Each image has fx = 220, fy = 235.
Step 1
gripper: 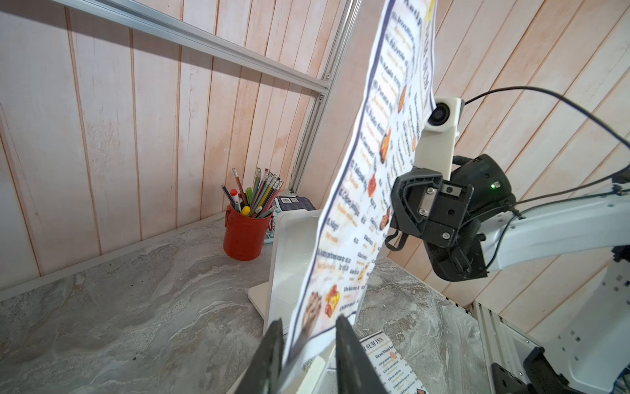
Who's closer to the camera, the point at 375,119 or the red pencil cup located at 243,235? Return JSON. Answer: {"answer": "point at 375,119"}
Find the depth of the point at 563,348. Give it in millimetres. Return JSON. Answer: {"answer_mm": 384}
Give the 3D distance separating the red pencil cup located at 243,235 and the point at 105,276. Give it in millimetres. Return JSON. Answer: {"answer_mm": 236}
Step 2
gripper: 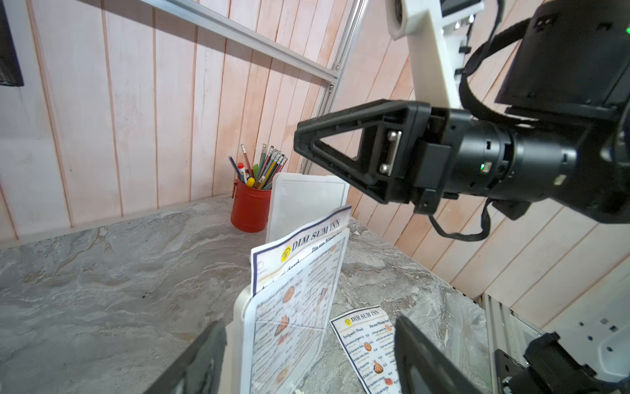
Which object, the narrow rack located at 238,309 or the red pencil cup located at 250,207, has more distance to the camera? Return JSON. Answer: {"answer": "red pencil cup"}
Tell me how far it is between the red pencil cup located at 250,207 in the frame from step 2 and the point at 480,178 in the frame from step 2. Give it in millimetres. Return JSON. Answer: {"answer_mm": 437}
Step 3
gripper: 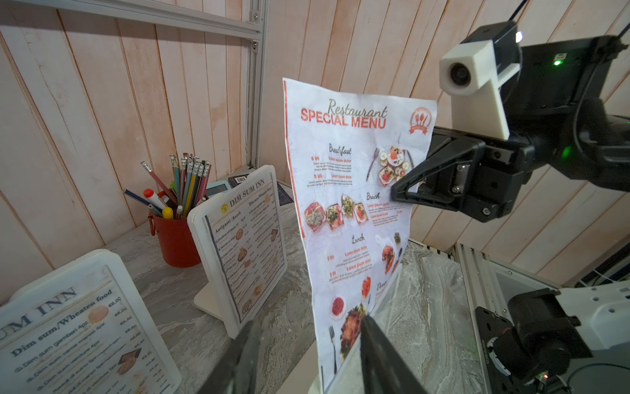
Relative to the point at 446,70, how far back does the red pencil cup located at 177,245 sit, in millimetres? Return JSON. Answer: {"answer_mm": 202}
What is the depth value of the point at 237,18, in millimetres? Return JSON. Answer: {"answer_mm": 558}
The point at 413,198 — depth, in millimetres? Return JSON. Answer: {"answer_mm": 213}
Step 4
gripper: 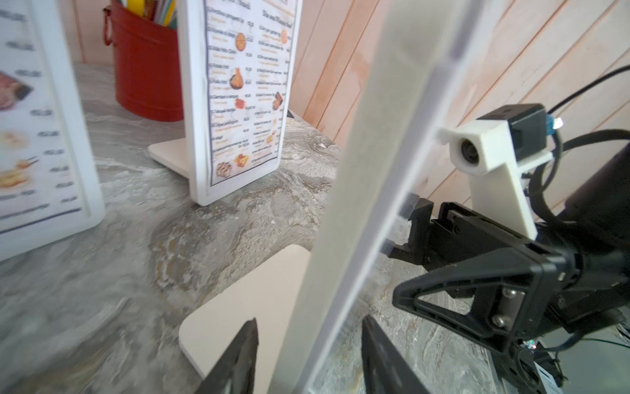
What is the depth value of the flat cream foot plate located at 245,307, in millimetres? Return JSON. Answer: {"answer_mm": 196}
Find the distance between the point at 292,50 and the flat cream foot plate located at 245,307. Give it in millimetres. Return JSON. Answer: {"answer_mm": 291}
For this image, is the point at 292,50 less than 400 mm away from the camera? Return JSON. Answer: {"answer": true}
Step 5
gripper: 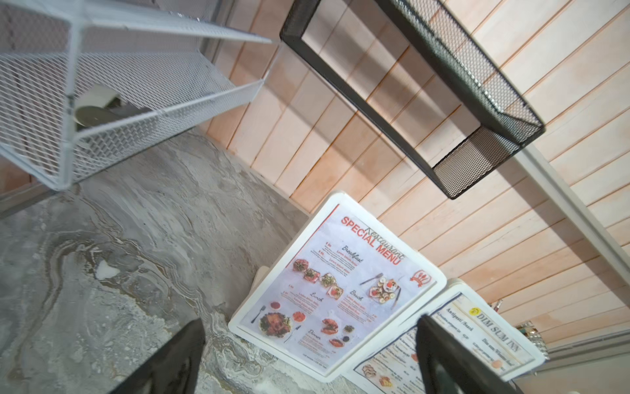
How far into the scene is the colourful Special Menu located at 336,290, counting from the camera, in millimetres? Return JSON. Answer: {"answer_mm": 257}
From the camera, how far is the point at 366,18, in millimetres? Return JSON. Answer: {"answer_mm": 334}
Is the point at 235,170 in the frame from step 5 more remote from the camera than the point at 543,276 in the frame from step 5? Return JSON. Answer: {"answer": false}
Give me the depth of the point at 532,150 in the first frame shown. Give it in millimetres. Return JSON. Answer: {"answer_mm": 558}
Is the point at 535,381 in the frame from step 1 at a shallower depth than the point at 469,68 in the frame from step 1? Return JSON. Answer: {"answer": true}
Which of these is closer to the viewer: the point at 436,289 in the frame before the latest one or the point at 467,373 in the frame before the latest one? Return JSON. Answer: {"answer": "point at 436,289 in the frame before the latest one"}
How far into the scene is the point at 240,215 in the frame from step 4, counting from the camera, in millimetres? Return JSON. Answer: {"answer_mm": 269}
